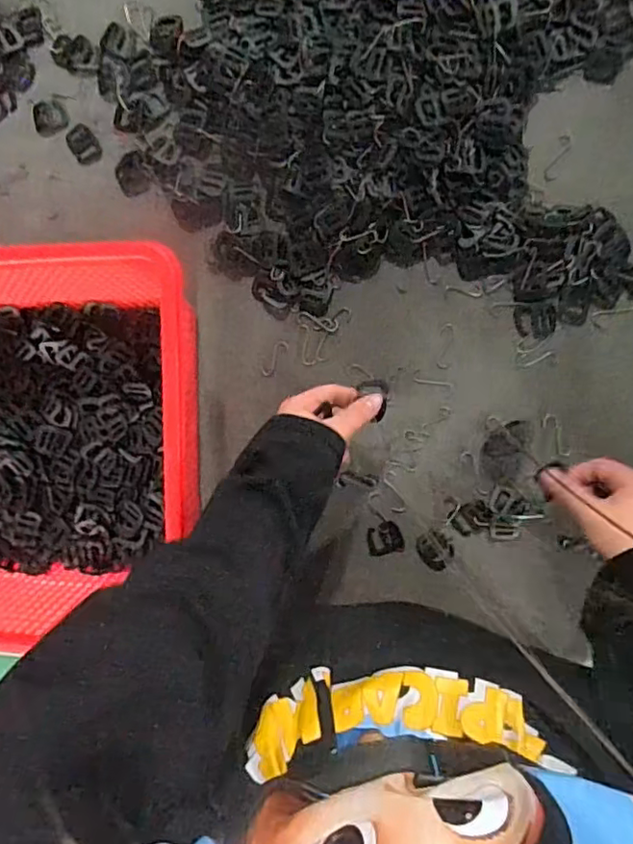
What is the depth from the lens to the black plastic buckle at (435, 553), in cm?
51.5
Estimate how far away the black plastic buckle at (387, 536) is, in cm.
52.1
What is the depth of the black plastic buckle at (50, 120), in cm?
54.8
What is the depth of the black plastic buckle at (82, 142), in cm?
54.4
